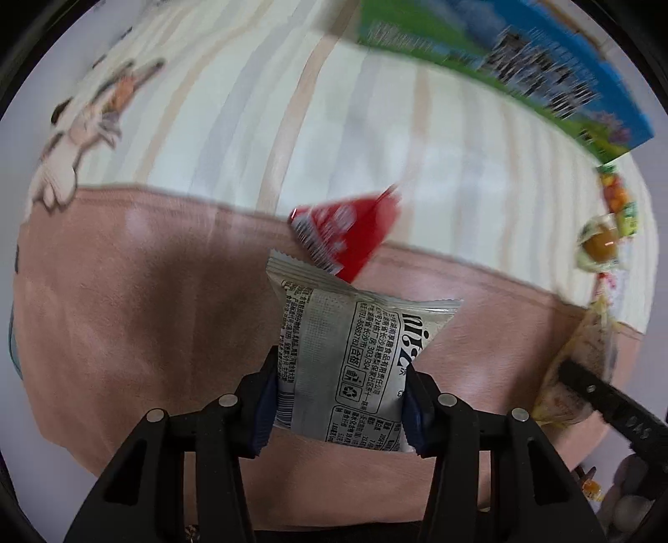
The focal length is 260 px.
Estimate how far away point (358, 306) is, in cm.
10.0
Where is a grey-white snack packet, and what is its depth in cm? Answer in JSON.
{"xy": [349, 343], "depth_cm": 9.5}
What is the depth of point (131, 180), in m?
0.128
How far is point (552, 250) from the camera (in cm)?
14.1
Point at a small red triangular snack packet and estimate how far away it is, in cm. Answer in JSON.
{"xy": [339, 234], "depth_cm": 12.4}
